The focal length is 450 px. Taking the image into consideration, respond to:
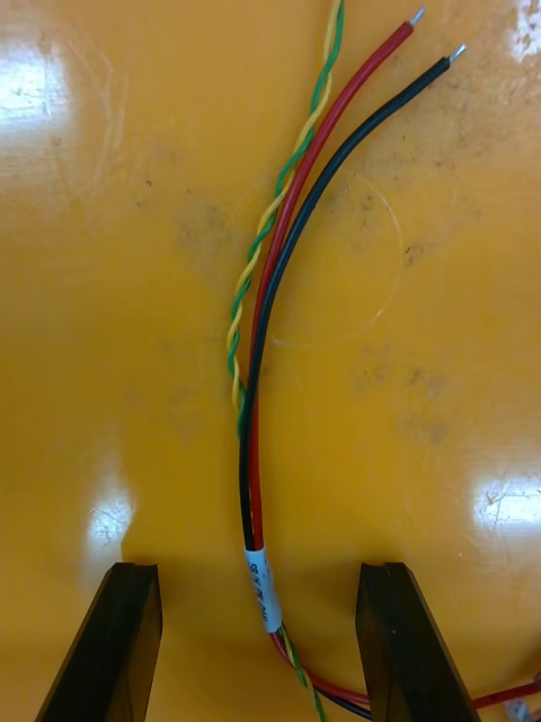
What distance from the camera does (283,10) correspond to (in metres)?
0.067

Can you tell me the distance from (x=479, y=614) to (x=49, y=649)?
0.351ft

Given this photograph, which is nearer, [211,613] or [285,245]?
[285,245]

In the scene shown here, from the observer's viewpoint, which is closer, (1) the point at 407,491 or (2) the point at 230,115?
(2) the point at 230,115

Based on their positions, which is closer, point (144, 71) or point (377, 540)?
point (144, 71)

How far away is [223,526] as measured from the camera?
0.098 m

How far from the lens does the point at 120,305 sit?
0.083 m

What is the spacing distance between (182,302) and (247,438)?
2.9cm

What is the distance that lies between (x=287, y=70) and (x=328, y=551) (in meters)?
0.094

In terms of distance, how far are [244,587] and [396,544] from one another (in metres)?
0.036

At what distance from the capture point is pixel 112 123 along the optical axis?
2.88 inches

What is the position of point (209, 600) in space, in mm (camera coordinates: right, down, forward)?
(-12, 57, 105)

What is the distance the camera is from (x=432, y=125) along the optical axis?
0.236ft

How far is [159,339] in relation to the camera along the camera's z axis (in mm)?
85

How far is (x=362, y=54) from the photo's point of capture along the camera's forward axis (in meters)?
0.069

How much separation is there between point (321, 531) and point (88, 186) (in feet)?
0.273

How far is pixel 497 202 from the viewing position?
0.075 meters

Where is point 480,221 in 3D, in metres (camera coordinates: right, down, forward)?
(0.038, -0.024, 0.076)

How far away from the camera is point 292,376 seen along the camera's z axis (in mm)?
86

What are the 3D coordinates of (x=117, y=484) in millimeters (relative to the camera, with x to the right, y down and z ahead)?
(-31, 27, 96)
